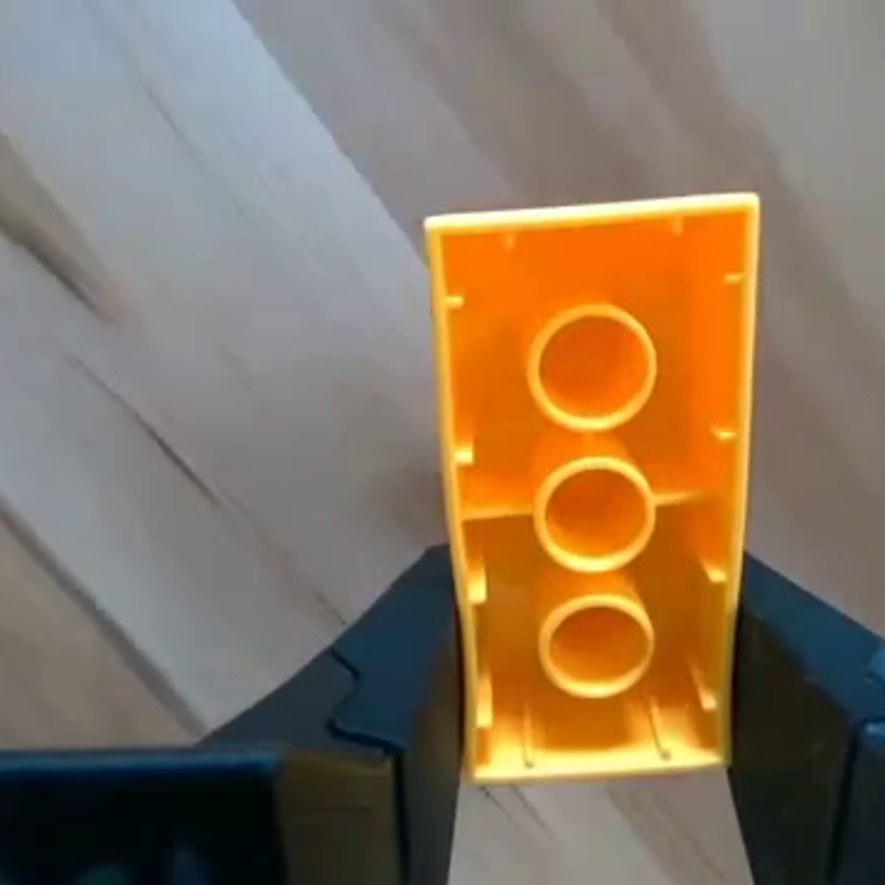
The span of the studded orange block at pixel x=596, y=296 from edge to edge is 1.2 inches.
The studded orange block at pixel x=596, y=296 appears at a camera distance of 3.2 inches.
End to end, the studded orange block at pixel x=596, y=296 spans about 2.3 inches.
